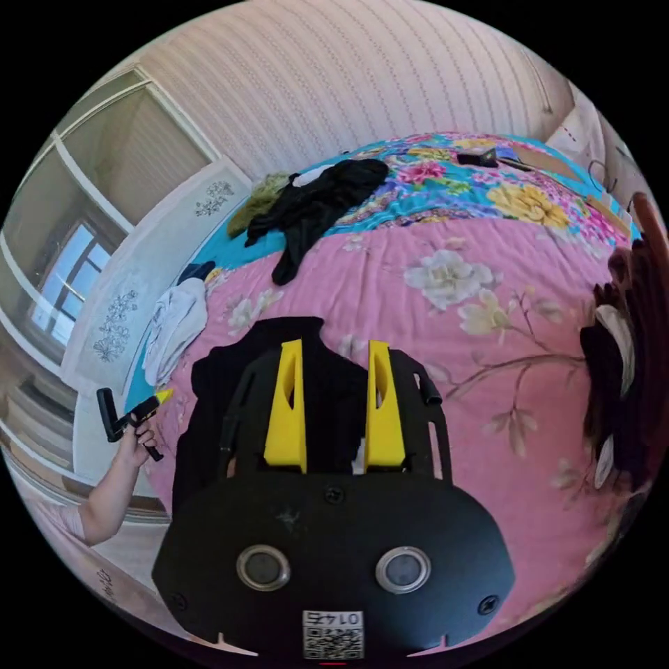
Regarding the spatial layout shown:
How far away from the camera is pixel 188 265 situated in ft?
2.413

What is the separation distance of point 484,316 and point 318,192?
0.477 metres

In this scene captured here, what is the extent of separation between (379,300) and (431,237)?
146 millimetres

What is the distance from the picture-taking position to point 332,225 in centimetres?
39.5

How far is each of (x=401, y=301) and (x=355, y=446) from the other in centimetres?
17.1

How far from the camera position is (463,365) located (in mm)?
166

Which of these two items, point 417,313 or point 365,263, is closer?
point 417,313

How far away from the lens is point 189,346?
432mm

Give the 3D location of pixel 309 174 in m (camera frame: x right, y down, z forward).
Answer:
(-0.111, -0.710, 0.644)

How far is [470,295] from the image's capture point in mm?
189

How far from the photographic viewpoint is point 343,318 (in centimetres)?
25.5

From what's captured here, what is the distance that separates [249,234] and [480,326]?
0.714 m

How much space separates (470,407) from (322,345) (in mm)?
179

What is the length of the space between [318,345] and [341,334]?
3.2 cm

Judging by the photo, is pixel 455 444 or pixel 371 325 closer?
pixel 455 444

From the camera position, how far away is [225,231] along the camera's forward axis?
85.3cm

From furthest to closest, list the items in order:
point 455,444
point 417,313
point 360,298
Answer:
point 360,298 → point 417,313 → point 455,444

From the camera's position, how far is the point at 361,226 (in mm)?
353

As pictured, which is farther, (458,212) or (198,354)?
(198,354)

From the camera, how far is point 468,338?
0.568ft

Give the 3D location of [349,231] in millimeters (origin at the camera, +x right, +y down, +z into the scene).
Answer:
(28, -226, 358)

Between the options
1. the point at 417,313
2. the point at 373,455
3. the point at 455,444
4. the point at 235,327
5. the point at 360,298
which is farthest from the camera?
the point at 235,327

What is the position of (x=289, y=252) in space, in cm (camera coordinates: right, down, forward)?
(-9.2, -18.1, 36.3)
